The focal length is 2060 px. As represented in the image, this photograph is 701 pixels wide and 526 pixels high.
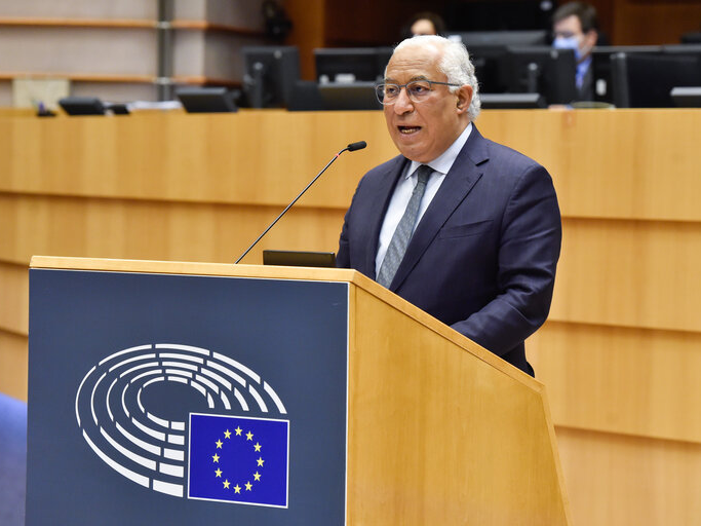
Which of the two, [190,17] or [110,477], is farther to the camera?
[190,17]

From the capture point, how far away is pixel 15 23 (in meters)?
16.4

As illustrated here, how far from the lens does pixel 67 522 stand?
3337mm

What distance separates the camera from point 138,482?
325 cm

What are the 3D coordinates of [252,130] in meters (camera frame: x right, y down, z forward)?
(-0.34, -0.47, 7.25)

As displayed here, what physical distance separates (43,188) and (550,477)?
5441 mm

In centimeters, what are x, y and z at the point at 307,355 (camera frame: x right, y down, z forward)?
(-6, 14, 307)

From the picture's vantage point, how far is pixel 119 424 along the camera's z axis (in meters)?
3.27

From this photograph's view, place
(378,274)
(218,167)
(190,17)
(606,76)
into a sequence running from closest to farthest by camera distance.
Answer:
(378,274) → (218,167) → (606,76) → (190,17)

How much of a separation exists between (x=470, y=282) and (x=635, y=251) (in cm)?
196

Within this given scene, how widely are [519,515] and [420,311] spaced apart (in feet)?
1.60

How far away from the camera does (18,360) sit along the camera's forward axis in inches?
358

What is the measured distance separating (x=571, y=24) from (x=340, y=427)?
7.37 meters

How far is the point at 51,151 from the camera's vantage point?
8586 mm

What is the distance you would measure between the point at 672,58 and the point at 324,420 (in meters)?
5.35

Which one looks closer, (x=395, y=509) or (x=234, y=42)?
(x=395, y=509)

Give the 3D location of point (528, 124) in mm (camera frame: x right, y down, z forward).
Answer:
(537, -417, 6222)

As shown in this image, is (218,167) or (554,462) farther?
(218,167)

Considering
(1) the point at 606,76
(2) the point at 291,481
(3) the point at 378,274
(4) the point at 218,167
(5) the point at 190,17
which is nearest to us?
(2) the point at 291,481

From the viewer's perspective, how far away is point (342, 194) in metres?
6.84

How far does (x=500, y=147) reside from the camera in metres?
4.23

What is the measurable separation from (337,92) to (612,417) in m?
2.53

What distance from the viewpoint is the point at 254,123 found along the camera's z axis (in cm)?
725
